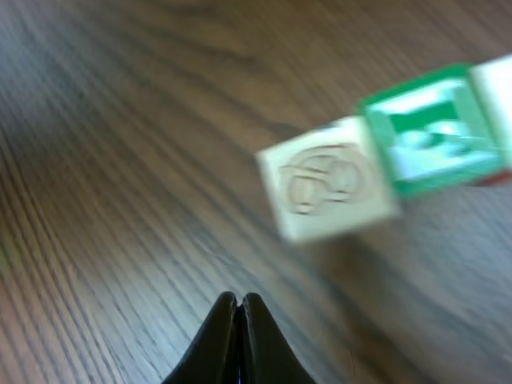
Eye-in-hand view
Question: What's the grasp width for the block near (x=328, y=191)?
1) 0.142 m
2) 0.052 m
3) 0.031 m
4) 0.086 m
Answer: 3

